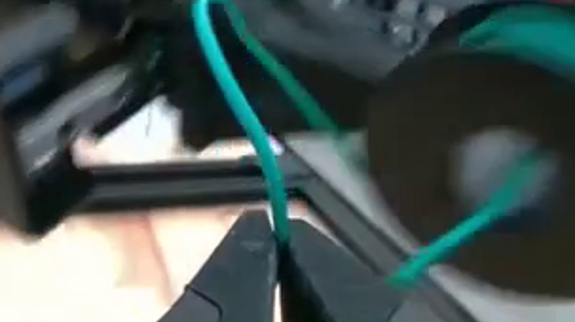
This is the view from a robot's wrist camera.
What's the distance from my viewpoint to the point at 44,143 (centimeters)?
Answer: ~14.7 centimeters
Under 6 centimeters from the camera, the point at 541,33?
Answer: no
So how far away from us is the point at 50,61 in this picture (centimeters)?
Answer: ~14.3 centimeters
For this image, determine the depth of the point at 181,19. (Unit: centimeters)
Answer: ~16.8 centimeters
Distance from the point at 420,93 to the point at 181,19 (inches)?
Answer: ~2.8 inches
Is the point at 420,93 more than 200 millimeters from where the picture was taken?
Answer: no
